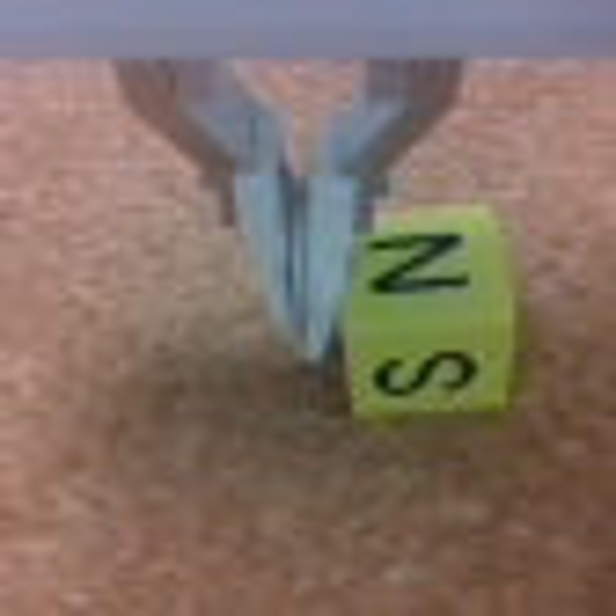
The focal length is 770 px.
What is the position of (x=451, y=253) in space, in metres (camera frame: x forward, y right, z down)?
(0.164, 0.029, -0.012)

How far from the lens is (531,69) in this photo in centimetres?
25.8

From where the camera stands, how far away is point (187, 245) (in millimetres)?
222

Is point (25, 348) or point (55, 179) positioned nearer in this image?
point (25, 348)

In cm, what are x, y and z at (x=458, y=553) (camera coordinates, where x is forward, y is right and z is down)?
(15.7, 2.9, 5.0)

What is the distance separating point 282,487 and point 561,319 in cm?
8.1

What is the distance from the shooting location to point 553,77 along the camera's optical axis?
0.255 meters

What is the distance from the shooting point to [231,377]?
19.0 centimetres

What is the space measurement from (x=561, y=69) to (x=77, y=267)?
16.7cm

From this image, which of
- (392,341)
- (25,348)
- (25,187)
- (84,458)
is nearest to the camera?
(392,341)

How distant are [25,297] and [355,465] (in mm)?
108

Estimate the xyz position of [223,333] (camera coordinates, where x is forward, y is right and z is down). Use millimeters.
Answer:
(200, -24, 6)

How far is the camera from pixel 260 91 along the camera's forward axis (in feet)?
0.874

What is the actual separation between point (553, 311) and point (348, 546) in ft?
0.261

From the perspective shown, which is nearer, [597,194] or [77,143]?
[597,194]

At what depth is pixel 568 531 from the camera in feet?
0.518

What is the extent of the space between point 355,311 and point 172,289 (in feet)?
0.235

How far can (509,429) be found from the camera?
0.174m

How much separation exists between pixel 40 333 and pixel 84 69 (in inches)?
4.96

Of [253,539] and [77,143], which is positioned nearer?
[253,539]

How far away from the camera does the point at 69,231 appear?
233mm

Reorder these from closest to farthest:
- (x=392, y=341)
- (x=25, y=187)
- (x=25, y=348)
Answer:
(x=392, y=341) → (x=25, y=348) → (x=25, y=187)

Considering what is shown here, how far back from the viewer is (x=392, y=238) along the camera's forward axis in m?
0.169
